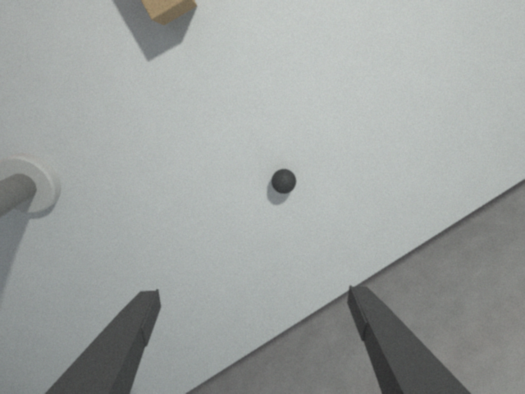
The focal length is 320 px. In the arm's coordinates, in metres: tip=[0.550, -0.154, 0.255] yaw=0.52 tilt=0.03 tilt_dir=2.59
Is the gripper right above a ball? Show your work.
Ball: at (284, 180)
Spot straight below the gripper: (256, 149)
Gap right in the picture: about 0.039 m
Gap up in the picture: about -0.036 m
Picture right, in the arm's axes = (cos(yaw), sin(yaw)) = (cos(0.52), sin(0.52)) = (0.868, 0.497)
Picture up, in the arm's axes = (-sin(yaw), cos(yaw)) = (-0.497, 0.868)
Move = gap right * picture right + gap up * picture up = 0.039 * (0.868, 0.497) + (-0.036) * (-0.497, 0.868) = (0.052, -0.012) m
Target = tip + move = (0.550, -0.154) + (0.052, -0.012) = (0.602, -0.166) m
Distance to move = sqrt(0.052^2 + (-0.012)^2) = 0.053 m
Lined up (within 0.02 m)? 0.053 >= 0.02, so no
